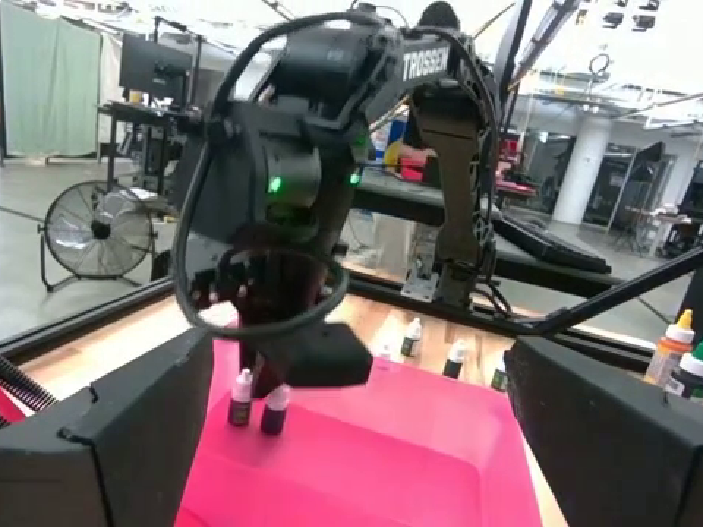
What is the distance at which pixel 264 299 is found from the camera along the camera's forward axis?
0.282 m

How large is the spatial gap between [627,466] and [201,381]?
7.4cm

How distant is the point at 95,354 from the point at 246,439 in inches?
8.25

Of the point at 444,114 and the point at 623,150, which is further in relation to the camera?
the point at 623,150

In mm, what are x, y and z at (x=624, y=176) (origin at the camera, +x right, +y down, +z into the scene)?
(2652, -850, 4778)

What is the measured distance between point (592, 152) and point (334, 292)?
5.112m

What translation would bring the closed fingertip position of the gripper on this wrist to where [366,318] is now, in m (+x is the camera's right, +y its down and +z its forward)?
(0.022, 0.074, 0.712)

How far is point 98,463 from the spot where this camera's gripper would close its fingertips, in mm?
64

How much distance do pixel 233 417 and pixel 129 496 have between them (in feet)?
1.248

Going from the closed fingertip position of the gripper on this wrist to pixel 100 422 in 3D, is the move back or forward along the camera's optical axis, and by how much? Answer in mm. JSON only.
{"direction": "back", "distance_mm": 50}

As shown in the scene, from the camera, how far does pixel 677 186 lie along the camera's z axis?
4670 mm

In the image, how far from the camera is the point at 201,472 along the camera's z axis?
36.2 cm

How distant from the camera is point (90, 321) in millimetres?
535

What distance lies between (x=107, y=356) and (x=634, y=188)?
17.362 ft

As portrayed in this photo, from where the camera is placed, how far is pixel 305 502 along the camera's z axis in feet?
1.175

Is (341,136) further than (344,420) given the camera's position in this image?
No

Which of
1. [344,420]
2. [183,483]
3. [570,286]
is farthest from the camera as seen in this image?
[570,286]

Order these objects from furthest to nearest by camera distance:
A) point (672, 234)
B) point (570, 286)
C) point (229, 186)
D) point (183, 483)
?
point (672, 234) → point (570, 286) → point (229, 186) → point (183, 483)

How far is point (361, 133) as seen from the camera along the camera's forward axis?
278 mm

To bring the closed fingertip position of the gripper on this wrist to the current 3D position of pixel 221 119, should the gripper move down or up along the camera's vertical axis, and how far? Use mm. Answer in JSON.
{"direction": "up", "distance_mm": 93}

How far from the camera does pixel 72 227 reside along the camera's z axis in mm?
2430

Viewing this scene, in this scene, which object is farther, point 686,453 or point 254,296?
point 254,296

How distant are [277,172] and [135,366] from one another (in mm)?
181

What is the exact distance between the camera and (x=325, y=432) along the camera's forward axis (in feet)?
1.444

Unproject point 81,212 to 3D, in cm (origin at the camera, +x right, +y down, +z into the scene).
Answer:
(-144.2, -27.0, 243.1)

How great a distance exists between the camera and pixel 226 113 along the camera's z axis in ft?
0.775

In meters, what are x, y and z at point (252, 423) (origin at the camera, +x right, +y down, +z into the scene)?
(-0.091, 0.147, 0.428)
